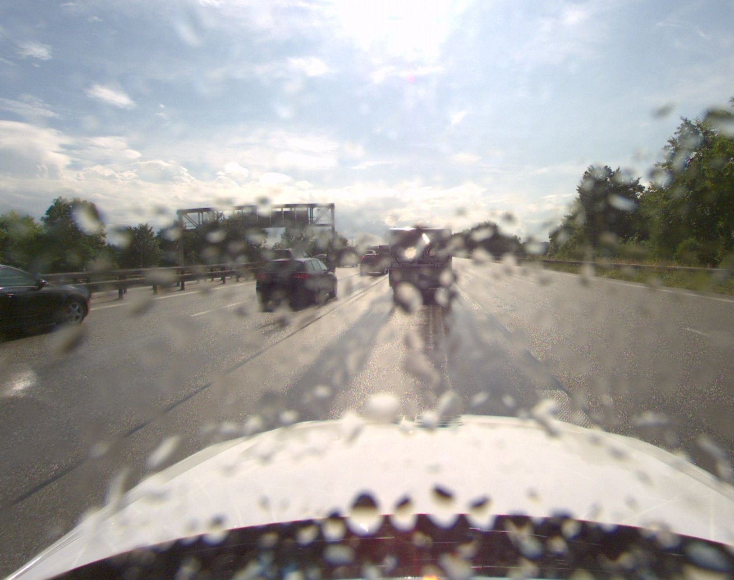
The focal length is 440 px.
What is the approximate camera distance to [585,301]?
12.0 meters

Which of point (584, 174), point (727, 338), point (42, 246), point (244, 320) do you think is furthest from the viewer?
point (42, 246)

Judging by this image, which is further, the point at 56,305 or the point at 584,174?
the point at 584,174

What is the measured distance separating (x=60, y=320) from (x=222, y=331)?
3520 millimetres

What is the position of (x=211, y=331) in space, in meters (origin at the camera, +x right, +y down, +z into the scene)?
(-2.98, 0.77, 9.15)

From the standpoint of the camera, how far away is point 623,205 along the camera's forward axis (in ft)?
108

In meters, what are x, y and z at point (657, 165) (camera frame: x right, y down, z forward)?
(17.36, -7.27, 23.67)

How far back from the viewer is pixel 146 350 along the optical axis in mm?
7720

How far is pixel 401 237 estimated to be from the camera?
14.6 meters

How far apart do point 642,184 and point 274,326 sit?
3566 cm

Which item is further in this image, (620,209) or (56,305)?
(620,209)

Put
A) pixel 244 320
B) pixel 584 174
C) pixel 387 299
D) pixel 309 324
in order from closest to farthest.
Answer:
pixel 309 324
pixel 244 320
pixel 387 299
pixel 584 174

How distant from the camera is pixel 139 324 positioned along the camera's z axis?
10545 millimetres

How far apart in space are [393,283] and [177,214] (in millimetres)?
52323

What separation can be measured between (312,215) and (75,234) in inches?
990

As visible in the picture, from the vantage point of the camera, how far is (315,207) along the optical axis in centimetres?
5752

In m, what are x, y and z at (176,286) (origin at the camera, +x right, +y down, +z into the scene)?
(-9.73, -0.30, 24.31)

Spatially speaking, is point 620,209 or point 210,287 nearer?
point 210,287

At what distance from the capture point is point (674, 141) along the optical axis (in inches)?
912

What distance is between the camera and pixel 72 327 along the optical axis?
1047cm

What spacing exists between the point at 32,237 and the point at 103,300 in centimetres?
3697

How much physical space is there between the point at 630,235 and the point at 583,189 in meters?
5.95

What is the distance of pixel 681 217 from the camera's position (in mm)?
22625
